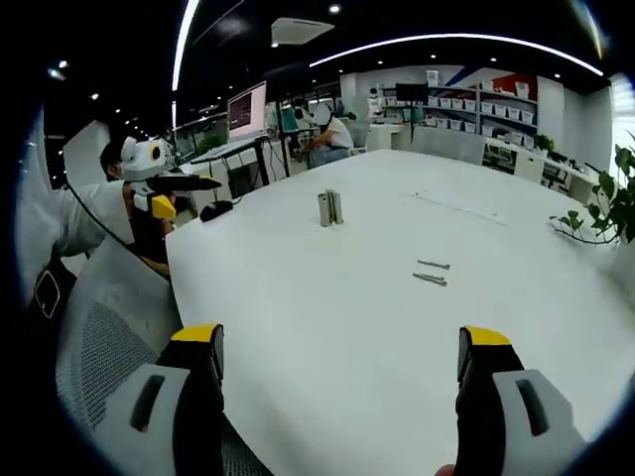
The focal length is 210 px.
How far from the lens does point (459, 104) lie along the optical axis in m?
3.414

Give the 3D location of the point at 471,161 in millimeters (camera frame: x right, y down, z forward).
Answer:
(712, -393, 830)

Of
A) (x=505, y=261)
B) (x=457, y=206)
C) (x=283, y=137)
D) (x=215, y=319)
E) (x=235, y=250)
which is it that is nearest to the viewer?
(x=215, y=319)

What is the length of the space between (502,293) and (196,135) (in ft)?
19.796

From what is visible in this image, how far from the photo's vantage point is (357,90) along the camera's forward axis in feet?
16.459

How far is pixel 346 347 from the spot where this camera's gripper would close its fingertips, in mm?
93

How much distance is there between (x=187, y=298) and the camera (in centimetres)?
27.7

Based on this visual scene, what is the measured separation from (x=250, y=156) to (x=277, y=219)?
1770 mm

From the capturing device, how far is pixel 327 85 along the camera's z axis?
505.9 centimetres

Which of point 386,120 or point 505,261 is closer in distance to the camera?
point 505,261

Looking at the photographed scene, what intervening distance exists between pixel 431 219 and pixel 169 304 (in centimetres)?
53.1

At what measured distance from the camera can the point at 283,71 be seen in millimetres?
1475

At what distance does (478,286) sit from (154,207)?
0.448 m

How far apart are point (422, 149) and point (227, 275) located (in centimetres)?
114.4

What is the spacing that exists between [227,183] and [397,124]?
3.661m

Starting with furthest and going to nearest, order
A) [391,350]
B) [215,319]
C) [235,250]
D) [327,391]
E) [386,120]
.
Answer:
1. [386,120]
2. [235,250]
3. [215,319]
4. [391,350]
5. [327,391]

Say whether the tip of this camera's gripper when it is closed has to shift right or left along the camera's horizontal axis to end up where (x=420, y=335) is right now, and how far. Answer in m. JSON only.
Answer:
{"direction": "right", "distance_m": 0.095}

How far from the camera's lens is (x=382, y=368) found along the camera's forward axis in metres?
0.175

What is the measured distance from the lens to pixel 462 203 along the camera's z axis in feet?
1.499

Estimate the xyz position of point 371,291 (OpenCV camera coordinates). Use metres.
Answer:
(0.054, 0.068, 0.266)

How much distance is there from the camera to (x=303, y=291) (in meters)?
0.280

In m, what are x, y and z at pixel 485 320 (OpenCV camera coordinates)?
(0.190, 0.100, 0.190)

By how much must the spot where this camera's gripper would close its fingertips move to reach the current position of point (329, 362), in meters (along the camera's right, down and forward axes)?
(-0.004, 0.064, 0.062)

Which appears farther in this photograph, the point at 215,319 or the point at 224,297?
the point at 224,297

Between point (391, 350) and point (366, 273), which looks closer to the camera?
point (391, 350)

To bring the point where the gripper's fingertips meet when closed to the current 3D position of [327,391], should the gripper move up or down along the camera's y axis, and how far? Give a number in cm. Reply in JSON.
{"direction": "down", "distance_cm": 8.2}

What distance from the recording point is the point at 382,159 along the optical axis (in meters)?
0.920
